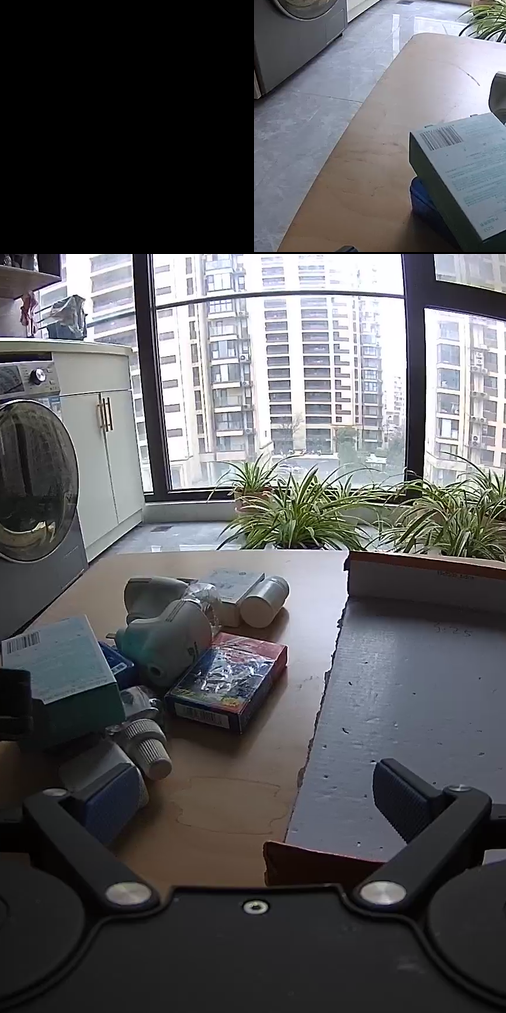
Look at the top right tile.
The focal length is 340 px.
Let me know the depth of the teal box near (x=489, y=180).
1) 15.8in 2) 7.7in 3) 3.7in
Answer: 2
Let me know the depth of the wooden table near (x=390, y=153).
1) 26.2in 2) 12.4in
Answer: 2
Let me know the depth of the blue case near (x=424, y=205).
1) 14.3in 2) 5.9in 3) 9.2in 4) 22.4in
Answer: 3
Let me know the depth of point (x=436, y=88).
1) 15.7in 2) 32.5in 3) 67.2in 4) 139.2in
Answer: 1
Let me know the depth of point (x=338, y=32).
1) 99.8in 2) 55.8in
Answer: 2
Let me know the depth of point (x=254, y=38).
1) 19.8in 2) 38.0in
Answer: 2
